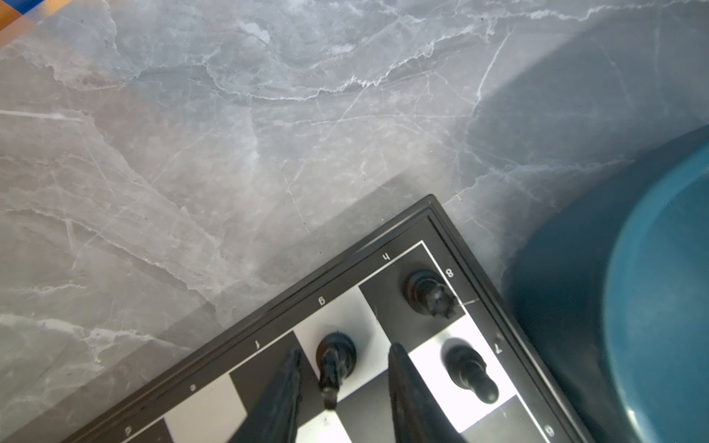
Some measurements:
1. To pan the camera from the black knight toward the pawn, which way should it turn, left or right?
right
2. Sweeping upward from the bottom border of the picture, would the pawn be reached after the rook?
no
3. Which way should the gripper drift, right or left, to bump into the pawn?
right
